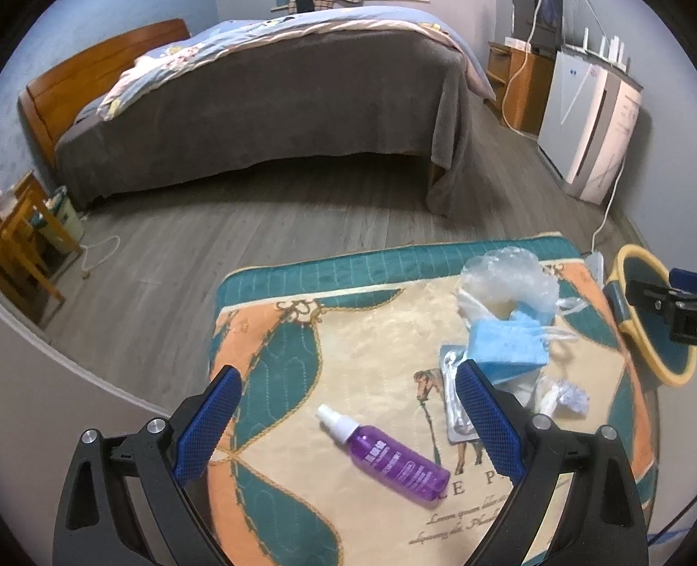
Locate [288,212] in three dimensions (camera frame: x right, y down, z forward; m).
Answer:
(-0.173, -0.204, 0.770)

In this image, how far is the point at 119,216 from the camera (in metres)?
0.897

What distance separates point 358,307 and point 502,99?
63.00 inches

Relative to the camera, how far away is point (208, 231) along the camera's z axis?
2.478ft

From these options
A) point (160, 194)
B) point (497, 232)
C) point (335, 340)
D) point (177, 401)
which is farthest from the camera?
point (160, 194)

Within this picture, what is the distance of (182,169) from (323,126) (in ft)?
1.835

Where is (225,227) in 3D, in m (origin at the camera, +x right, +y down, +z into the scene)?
(-0.367, -0.166, 0.756)

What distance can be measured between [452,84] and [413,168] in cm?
41.9

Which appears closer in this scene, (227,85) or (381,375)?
(381,375)

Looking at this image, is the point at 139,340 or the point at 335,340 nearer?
the point at 335,340

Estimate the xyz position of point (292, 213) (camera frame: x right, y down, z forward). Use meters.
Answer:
(-0.162, -0.200, 0.767)

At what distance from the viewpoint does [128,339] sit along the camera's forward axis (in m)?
0.555

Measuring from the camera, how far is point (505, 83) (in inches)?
40.95

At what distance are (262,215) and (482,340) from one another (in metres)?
0.715

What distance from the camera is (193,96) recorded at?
59.5 centimetres

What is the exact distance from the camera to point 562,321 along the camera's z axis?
0.262 meters

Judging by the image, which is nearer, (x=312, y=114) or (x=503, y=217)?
(x=312, y=114)

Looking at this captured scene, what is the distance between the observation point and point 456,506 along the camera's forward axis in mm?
170

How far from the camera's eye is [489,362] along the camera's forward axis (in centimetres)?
20.4

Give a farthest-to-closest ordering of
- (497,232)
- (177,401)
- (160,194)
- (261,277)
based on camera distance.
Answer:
(160,194), (497,232), (177,401), (261,277)

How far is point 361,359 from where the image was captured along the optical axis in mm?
265

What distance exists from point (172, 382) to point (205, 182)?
0.777 meters

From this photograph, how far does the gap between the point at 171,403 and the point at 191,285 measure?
1.018 feet
